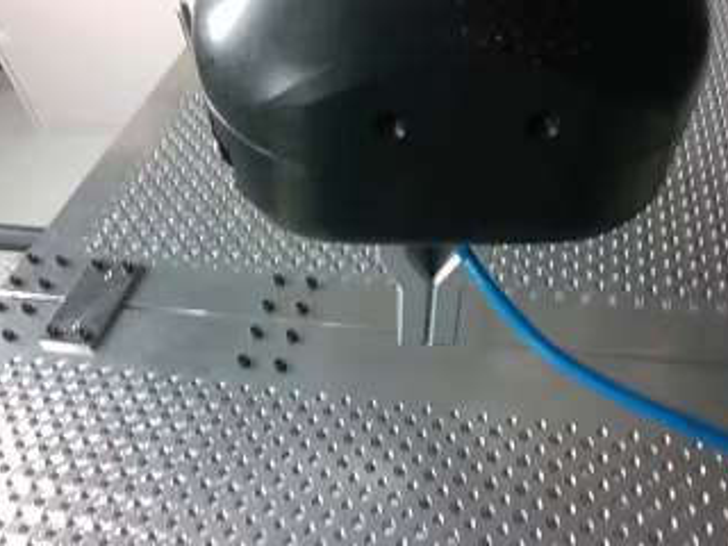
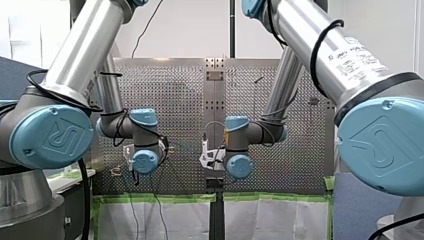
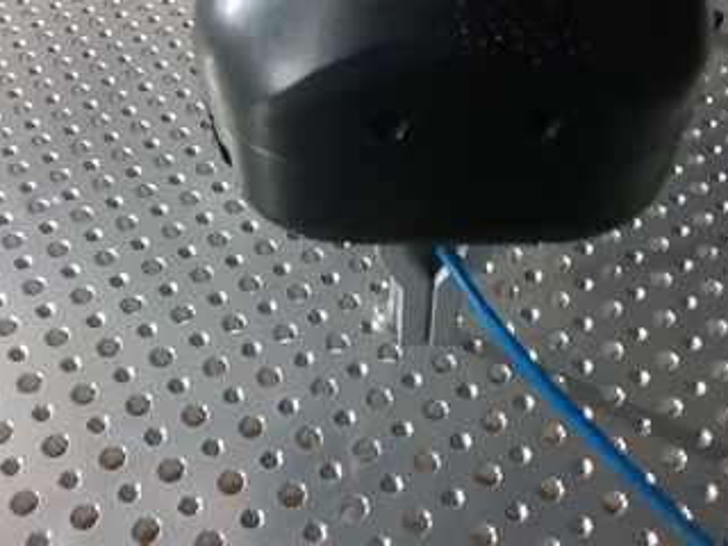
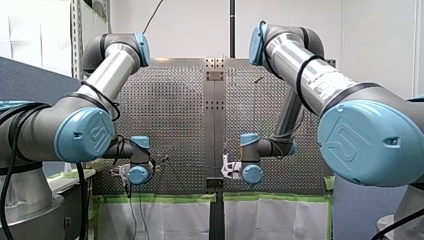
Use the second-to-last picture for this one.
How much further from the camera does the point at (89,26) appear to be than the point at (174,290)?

4.5 inches

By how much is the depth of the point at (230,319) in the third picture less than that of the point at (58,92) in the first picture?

67.9 inches

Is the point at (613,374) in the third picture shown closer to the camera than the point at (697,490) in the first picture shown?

yes

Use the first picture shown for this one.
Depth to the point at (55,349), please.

22.5 inches

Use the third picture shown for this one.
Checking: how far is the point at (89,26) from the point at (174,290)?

7.8 inches

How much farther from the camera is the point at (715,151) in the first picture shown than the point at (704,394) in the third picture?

16.4 inches

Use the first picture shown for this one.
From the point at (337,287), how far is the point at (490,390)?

6.4 inches

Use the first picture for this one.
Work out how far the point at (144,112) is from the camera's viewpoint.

32.5 inches

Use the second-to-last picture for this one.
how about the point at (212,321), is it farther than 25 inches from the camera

no

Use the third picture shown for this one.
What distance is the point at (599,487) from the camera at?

8.7 inches

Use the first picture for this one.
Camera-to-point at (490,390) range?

19.6 inches

